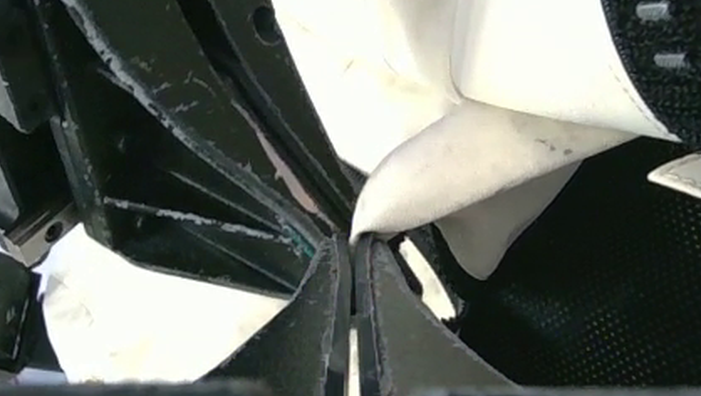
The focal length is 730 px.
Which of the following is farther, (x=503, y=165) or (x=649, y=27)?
(x=503, y=165)

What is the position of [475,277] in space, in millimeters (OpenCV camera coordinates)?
(44, 28, 256)

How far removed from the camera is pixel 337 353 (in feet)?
0.29

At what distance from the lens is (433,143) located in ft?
0.49

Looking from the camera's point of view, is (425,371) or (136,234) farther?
(136,234)

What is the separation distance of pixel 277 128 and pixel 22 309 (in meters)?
0.48

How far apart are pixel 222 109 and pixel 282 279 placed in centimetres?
5.2

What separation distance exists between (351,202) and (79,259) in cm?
44.9

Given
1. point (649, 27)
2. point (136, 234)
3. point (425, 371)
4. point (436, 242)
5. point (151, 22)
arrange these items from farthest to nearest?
point (436, 242) → point (136, 234) → point (151, 22) → point (649, 27) → point (425, 371)

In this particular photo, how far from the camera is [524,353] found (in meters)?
0.23

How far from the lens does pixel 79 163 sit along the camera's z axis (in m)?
0.17

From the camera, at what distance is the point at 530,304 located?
0.24 m

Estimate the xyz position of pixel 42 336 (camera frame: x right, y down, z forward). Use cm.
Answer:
(-24.3, 10.9, 58.0)

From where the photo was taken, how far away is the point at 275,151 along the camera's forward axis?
0.533 feet

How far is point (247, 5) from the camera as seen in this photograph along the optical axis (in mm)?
157

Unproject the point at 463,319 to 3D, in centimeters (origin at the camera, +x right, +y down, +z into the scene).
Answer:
(4.0, 4.3, 25.8)

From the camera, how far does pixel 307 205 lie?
165mm

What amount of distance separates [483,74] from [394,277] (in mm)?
53

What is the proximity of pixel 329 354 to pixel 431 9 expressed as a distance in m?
0.21

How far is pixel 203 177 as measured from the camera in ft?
0.57

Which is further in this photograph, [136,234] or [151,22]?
[136,234]

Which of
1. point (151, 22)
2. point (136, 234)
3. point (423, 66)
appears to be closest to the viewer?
point (151, 22)
